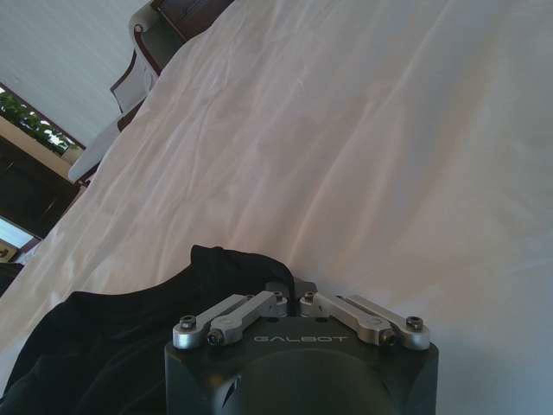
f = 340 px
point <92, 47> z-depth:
333.2cm
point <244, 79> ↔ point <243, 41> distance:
22.0cm
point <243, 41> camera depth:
71.9cm
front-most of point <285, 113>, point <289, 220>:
point <289, 220>
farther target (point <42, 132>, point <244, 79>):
point <42, 132>
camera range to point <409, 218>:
20.1cm
